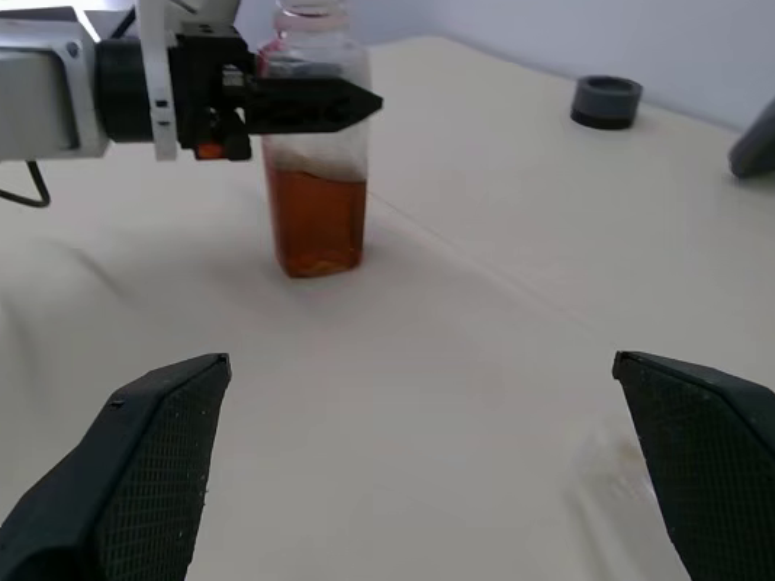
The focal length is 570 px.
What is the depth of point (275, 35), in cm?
29.4
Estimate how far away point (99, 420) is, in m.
0.071
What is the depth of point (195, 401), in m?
0.085
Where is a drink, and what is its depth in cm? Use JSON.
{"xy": [317, 212], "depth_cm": 33.9}
